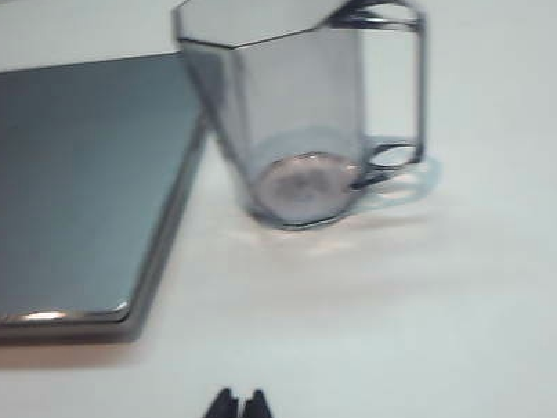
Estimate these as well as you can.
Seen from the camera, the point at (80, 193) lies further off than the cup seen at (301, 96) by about 7 centimeters.
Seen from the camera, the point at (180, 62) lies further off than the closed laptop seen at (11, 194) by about 8 centimeters.
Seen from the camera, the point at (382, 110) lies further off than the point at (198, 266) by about 7 centimeters.
